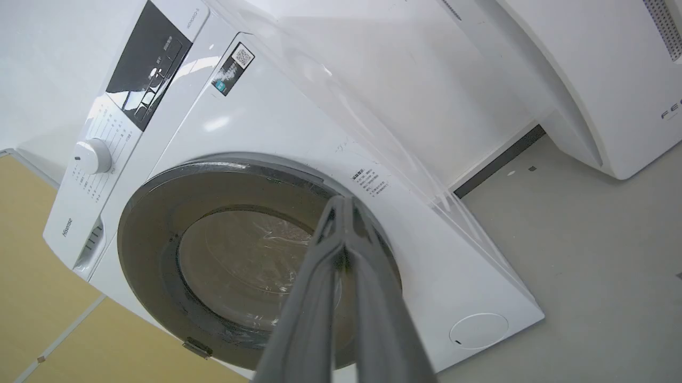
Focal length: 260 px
Q: Estimate depth: point column 270, row 75. (Unit: inches)
A: 12.9
Q: Does point column 453, row 349 lie farther from the camera than point column 582, row 89?
A: yep
Q: Which has more distance from the camera: point column 423, row 231 or point column 424, row 111?
A: point column 424, row 111
Q: Point column 90, row 336 — depth? (Unit: inches)
A: 36.3
Q: How far does point column 460, row 281 lie from the point of view of this shot? (Unit: inches)
A: 17.9
